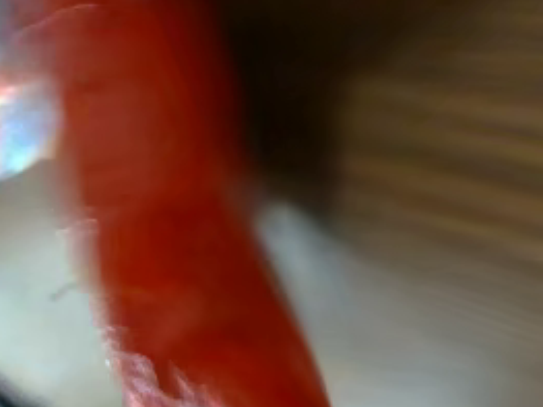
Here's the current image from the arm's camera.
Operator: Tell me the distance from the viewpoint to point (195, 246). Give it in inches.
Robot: roughly 6.0 inches
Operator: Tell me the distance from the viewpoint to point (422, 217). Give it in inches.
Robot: roughly 6.0 inches
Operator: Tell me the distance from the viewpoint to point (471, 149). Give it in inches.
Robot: roughly 5.3 inches
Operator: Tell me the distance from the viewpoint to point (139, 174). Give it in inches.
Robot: roughly 6.0 inches
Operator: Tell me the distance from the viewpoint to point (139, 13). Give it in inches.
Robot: roughly 5.9 inches
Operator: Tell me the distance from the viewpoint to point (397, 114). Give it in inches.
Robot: roughly 5.7 inches
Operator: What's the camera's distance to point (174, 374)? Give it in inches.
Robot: roughly 6.0 inches
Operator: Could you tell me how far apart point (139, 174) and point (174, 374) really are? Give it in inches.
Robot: roughly 1.8 inches
